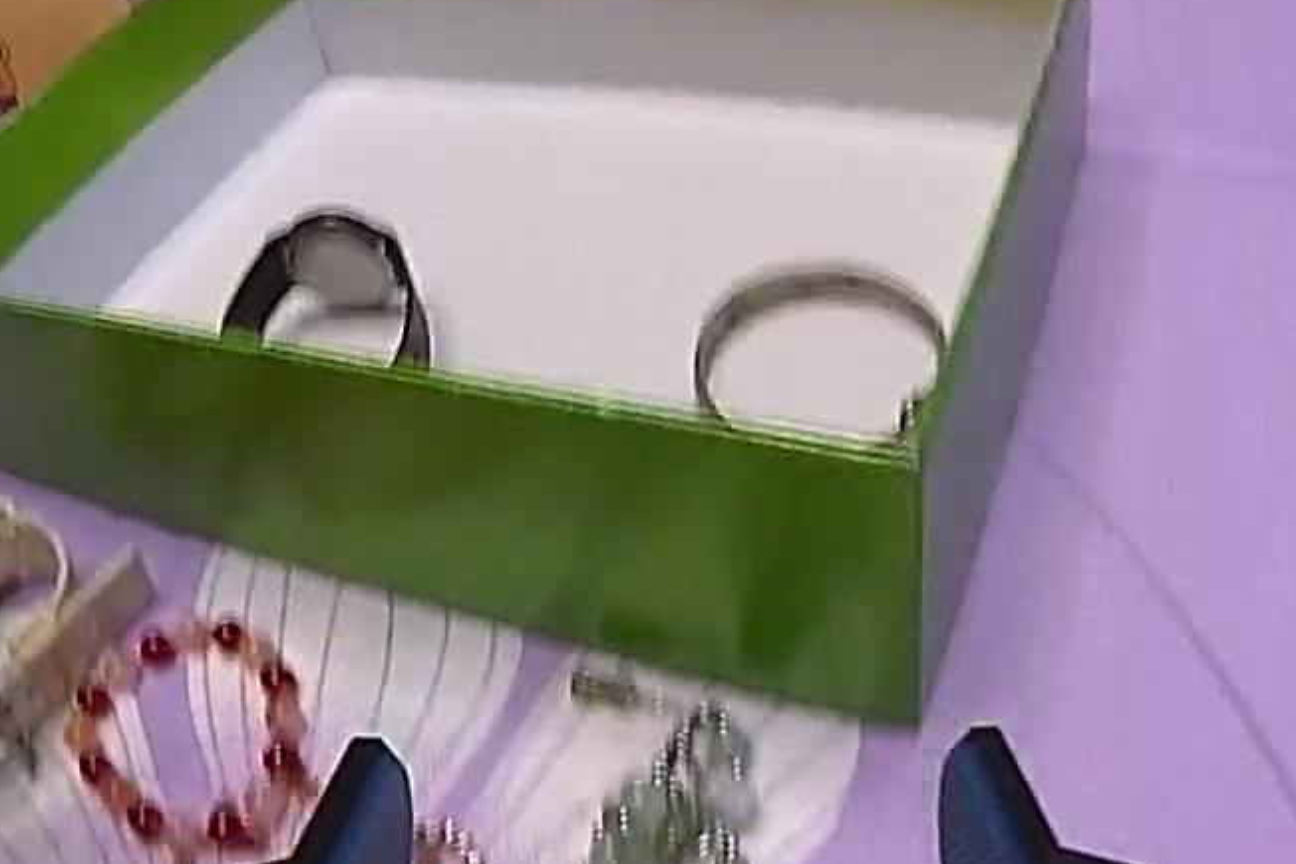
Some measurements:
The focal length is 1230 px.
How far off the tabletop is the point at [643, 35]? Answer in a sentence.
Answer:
Its height is 26 mm.
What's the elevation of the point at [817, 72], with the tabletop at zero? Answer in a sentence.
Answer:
It's 16 mm up.
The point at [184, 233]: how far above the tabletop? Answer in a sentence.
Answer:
Its height is 0 mm.
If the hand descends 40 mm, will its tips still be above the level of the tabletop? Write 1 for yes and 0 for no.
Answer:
1
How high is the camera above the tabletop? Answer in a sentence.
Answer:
The camera is at 198 mm.
